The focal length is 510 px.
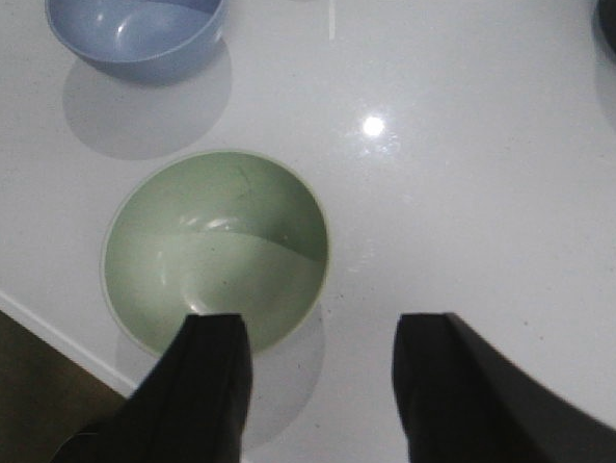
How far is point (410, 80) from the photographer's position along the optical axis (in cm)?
40.0

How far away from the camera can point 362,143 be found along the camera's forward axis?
383mm

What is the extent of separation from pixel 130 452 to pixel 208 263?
26.7cm

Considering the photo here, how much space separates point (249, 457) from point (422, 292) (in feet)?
0.486

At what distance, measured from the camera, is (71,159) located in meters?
0.390

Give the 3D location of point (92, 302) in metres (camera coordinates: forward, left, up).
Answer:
(0.351, 0.146, -0.048)

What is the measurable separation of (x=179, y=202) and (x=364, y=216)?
12.7cm

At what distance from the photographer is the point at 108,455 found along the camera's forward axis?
0.076 metres

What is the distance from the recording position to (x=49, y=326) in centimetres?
34.9

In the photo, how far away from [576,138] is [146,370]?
1.119 ft

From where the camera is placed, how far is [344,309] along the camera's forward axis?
33.9cm

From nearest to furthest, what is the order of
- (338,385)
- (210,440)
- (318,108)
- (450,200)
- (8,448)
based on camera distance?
(210,440) → (338,385) → (450,200) → (318,108) → (8,448)

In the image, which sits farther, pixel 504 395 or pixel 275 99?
pixel 275 99

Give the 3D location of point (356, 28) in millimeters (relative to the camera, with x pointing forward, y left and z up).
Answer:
(420, -40, 168)

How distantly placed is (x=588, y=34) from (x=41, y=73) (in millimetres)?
444

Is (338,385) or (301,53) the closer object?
(338,385)

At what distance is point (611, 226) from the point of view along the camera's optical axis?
352 millimetres

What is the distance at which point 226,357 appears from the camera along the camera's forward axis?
0.316ft

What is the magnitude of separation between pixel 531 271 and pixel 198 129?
0.260m

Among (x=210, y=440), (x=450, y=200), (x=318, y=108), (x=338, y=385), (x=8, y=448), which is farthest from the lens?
(x=8, y=448)

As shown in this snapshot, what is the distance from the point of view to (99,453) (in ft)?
0.251

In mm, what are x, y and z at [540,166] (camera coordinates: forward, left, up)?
(369, -168, 46)

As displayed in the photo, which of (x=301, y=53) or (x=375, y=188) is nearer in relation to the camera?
(x=375, y=188)
